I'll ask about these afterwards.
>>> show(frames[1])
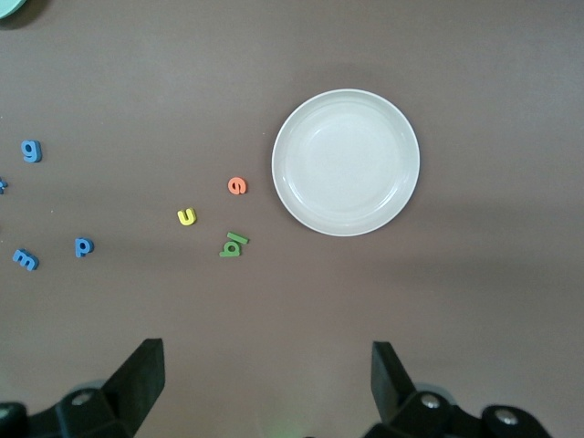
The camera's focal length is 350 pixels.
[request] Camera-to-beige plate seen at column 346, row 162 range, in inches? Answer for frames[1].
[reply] ~19.5 in
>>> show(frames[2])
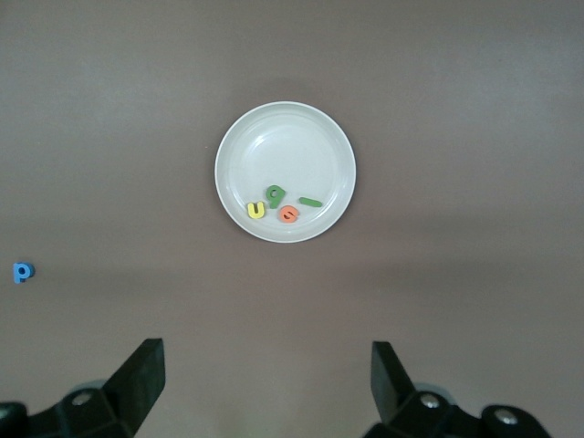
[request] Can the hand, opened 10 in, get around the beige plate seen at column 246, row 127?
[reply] Yes
